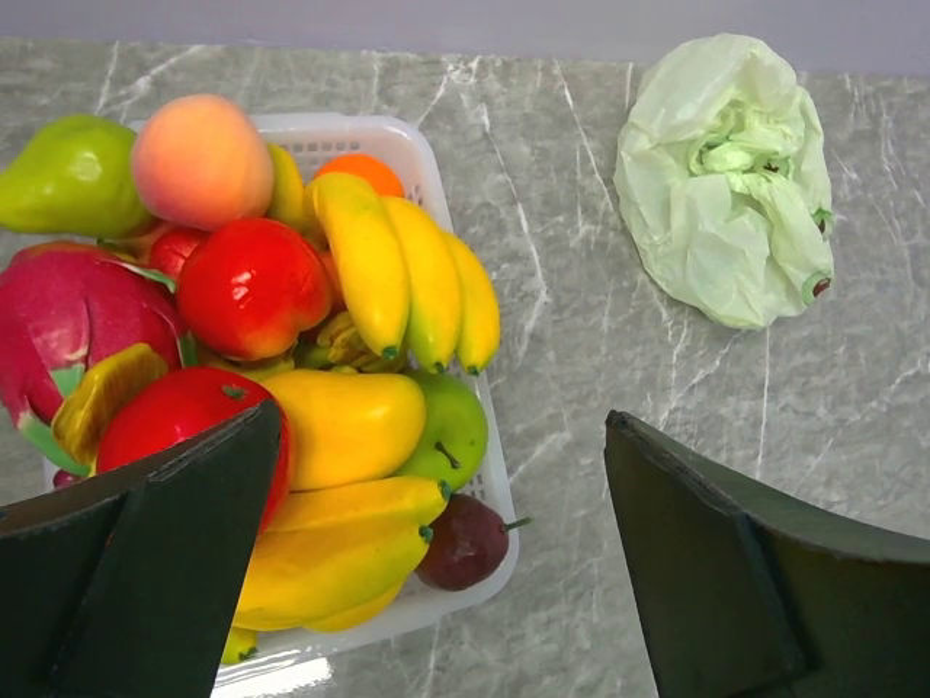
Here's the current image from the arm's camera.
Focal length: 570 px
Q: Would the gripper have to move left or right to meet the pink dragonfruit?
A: left
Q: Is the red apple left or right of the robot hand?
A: left
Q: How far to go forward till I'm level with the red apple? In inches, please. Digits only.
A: 4.7
